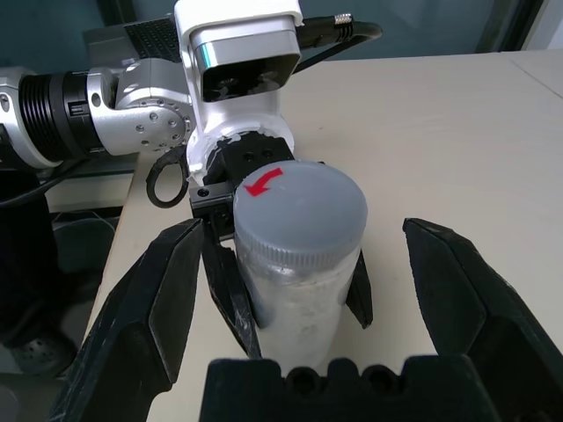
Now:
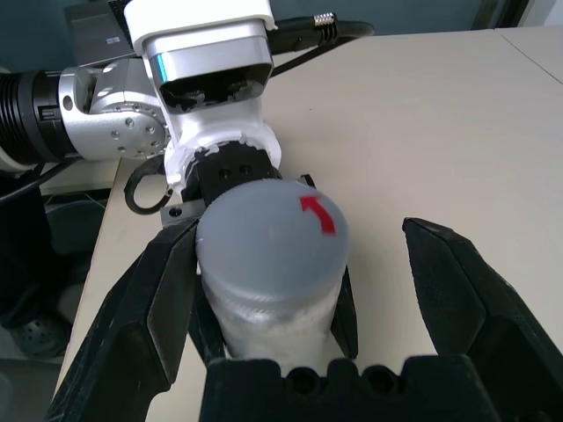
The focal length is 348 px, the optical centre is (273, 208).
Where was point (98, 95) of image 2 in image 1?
[125, 91]
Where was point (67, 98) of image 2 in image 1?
[95, 95]
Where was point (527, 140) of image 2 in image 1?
[537, 152]
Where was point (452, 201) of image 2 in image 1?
[465, 210]
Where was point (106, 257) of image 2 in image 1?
[118, 262]
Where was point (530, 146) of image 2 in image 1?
[540, 158]
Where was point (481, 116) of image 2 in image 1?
[490, 130]
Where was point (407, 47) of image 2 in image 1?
[413, 67]
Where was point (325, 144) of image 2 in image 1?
[336, 156]
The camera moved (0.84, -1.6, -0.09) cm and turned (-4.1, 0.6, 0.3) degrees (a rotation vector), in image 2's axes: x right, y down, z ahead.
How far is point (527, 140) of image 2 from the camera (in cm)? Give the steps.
Match in image 1: (537, 152)
Lens distortion: too large to triangulate
Depth by eye ≈ 39.5 cm
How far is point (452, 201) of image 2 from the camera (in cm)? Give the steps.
Match in image 1: (465, 210)
Lens distortion: small
Corrected for the turn = (465, 210) rotated by (4.1, -0.6, -0.3) degrees = (461, 184)
Disparity in y = 184 − 201 = -17 px
Pixels from centre = 184 − 208 = -24 px
Depth = (focal length × move down − pixels from centre × move ahead) / disparity = (348 × (-1.6) − (-24) × (-0.09)) / (-17) = (-556.8 − 2.16) / (-17) = -558.96 / (-17) = 32.9 cm
